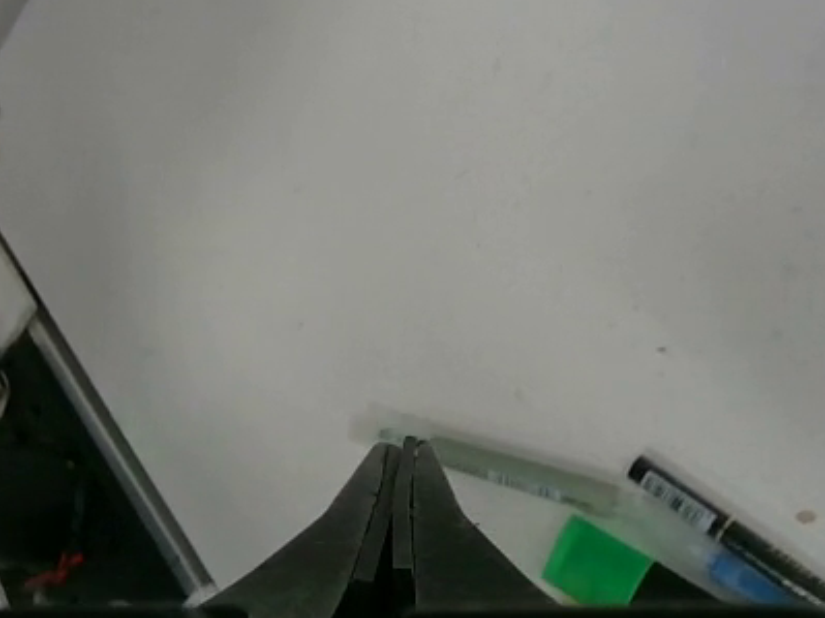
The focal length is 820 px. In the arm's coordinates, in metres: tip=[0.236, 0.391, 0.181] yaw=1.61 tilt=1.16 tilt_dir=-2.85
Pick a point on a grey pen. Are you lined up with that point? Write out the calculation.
Grey pen: pixel (524, 466)
Going straight down, the gripper lands at: (646, 490)
Gap right in the picture ~ -0.045 m
Gap up in the picture ~ 0.011 m
Picture right, in the arm's axes = (cos(yaw), sin(yaw)) = (cos(1.61), sin(1.61)) = (-0.039, 0.999)
Picture up, in the arm's axes = (-sin(yaw), cos(yaw)) = (-0.999, -0.039)
Move = gap right * picture right + gap up * picture up = -0.045 * (-0.039, 0.999) + 0.011 * (-0.999, -0.039) = (-0.009, -0.045) m
New position = tip + move = (0.236, 0.391) + (-0.009, -0.045) = (0.227, 0.346) m
Length of the move = sqrt((-0.009)**2 + (-0.045)**2) = 0.046 m
Lined up (within 0.02 m)? 0.046 >= 0.02, so no
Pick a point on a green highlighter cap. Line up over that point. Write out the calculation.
Green highlighter cap: pixel (598, 559)
Going straight down, the gripper lands at: (646, 490)
Gap right in the picture ~ -0.015 m
Gap up in the picture ~ -0.022 m
Picture right, in the arm's axes = (cos(yaw), sin(yaw)) = (cos(1.61), sin(1.61)) = (-0.039, 0.999)
Picture up, in the arm's axes = (-sin(yaw), cos(yaw)) = (-0.999, -0.039)
Move = gap right * picture right + gap up * picture up = -0.015 * (-0.039, 0.999) + (-0.022) * (-0.999, -0.039) = (0.023, -0.014) m
New position = tip + move = (0.236, 0.391) + (0.023, -0.014) = (0.259, 0.377) m
Length of the move = sqrt(0.023**2 + (-0.014)**2) = 0.027 m
Lined up to begin with (within 0.02 m)? 0.027 >= 0.02, so no
